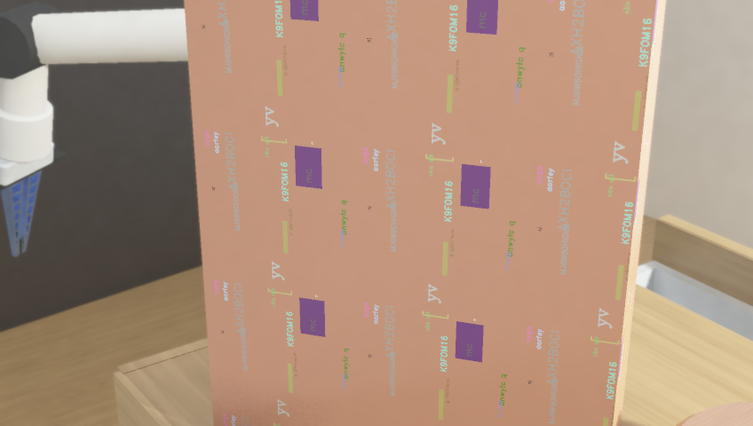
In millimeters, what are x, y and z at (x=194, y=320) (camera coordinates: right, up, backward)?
(-572, -340, -3436)

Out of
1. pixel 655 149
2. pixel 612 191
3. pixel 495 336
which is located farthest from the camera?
pixel 655 149

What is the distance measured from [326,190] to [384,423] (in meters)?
0.101

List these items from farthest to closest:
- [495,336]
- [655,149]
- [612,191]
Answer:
[655,149]
[495,336]
[612,191]

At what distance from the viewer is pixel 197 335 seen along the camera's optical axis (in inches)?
131.83

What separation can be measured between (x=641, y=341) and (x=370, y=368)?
171 millimetres

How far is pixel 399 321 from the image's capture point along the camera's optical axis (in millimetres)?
416

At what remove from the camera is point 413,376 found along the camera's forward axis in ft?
1.391

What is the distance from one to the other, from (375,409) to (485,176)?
113mm

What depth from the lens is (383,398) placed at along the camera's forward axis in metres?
0.432

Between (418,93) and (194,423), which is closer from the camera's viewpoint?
(418,93)

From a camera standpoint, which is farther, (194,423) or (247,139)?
(194,423)

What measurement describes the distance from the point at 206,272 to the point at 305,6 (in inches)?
4.68

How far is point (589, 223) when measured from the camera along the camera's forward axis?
0.378 meters

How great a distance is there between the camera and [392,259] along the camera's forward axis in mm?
407

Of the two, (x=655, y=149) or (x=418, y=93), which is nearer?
(x=418, y=93)

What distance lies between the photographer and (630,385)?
50.0 centimetres

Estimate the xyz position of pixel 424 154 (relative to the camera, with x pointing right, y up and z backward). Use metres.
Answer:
(0.017, 0.021, -0.387)

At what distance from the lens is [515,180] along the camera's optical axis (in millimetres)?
380

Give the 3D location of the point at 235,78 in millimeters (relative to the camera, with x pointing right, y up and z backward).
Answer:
(-51, 49, -398)

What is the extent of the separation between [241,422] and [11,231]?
76.0 cm

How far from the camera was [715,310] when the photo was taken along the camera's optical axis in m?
0.666

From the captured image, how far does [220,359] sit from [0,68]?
0.670 metres
